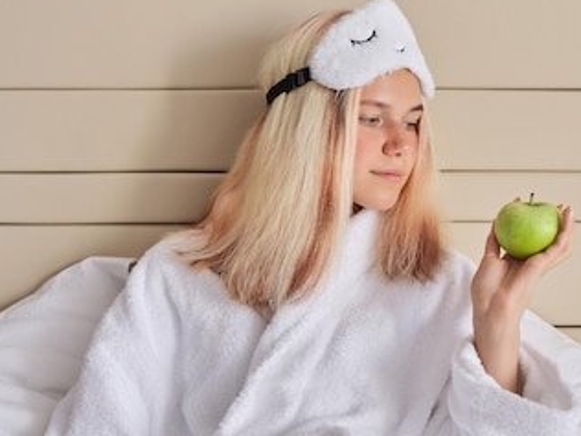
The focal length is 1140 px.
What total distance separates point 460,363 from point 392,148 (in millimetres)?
341

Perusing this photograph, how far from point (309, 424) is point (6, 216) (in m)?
0.64

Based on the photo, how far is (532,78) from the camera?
69.5 inches

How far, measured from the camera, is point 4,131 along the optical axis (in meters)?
1.82

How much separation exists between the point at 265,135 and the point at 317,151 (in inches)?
3.8

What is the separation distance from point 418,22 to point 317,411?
2.11ft

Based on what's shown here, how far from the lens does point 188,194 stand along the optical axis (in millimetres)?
1801

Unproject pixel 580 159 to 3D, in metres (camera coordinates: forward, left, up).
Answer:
(1.76, -0.45, 0.09)

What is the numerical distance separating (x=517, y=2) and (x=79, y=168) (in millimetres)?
730

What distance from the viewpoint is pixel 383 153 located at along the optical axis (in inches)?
62.6

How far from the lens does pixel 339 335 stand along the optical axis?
5.04 feet

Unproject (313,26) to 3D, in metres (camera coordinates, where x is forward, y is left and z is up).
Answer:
(1.64, -0.03, 0.27)

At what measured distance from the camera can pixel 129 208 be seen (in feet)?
5.94

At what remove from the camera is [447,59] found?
177 centimetres

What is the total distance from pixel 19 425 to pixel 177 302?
282 mm

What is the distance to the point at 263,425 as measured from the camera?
1495 millimetres

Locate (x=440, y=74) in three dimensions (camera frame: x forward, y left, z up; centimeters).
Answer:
(178, -23, 22)

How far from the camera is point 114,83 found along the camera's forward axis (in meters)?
1.81
